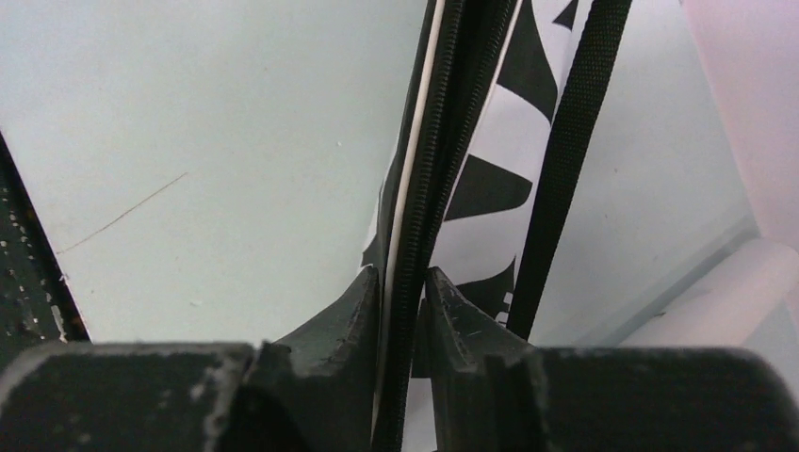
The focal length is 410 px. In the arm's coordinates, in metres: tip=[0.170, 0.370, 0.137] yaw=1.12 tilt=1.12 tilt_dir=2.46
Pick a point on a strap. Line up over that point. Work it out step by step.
Strap: pixel (592, 66)
Going straight down, the gripper lands at: (318, 287)
Offset right in the picture ≈ 0.079 m
Offset up in the picture ≈ 0.089 m
Picture right, in the arm's axes = (cos(yaw), sin(yaw)) = (cos(1.12), sin(1.12)) = (0.436, 0.900)
Picture up, in the arm's axes = (-sin(yaw), cos(yaw)) = (-0.900, 0.436)
Move = offset right × picture right + offset up × picture up = 0.079 × (0.436, 0.900) + 0.089 × (-0.900, 0.436) = (-0.046, 0.110) m
Target = tip + move = (0.170, 0.370) + (-0.046, 0.110) = (0.124, 0.480) m
Length of the move = √((-0.046)² + 0.110²) = 0.119 m
Lined up before moving (within 0.02 m)? 0.119 ≥ 0.02, so no
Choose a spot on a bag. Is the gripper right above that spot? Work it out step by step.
Bag: pixel (473, 169)
Going straight down, the gripper lands at: (318, 287)
Offset right in the picture ≈ 0.022 m
Offset up in the picture ≈ 0.038 m
Picture right, in the arm's axes = (cos(yaw), sin(yaw)) = (cos(1.12), sin(1.12)) = (0.436, 0.900)
Picture up, in the arm's axes = (-sin(yaw), cos(yaw)) = (-0.900, 0.436)
Move = offset right × picture right + offset up × picture up = 0.022 × (0.436, 0.900) + 0.038 × (-0.900, 0.436) = (-0.025, 0.036) m
Target = tip + move = (0.170, 0.370) + (-0.025, 0.036) = (0.145, 0.406) m
Length of the move = √((-0.025)² + 0.036²) = 0.044 m
Lined up (within 0.02 m)? 0.044 ≥ 0.02, so no
